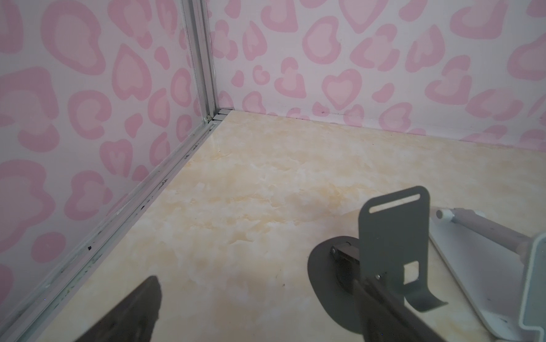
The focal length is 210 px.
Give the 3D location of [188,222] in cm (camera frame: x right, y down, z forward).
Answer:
(-10.4, 5.9, 24.4)

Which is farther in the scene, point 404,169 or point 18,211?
point 404,169

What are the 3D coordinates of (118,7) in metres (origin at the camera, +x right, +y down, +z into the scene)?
(-0.211, -0.208, 0.264)

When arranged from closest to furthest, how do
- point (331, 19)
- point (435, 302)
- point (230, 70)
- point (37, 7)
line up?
point (435, 302) < point (37, 7) < point (331, 19) < point (230, 70)

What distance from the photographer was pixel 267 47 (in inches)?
16.20

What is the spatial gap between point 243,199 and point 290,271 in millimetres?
105

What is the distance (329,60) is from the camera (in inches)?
15.78

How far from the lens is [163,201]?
0.876 ft

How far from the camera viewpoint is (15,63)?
18.1 centimetres

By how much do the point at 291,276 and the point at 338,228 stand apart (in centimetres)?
8.0

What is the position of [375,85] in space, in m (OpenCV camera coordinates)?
(0.193, -0.152, 0.408)

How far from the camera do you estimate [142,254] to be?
0.213 meters

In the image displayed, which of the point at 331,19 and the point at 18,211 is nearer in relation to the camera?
the point at 18,211

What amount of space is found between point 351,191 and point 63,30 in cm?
39.0

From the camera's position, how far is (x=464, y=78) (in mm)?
374

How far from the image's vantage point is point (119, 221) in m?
0.282

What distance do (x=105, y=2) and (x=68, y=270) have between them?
0.318 meters

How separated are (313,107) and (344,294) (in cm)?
35.4

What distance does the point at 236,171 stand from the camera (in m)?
0.316

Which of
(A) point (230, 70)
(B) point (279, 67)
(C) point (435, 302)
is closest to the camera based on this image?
(C) point (435, 302)

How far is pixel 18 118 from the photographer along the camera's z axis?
0.189 m

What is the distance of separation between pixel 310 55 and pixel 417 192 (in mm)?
339
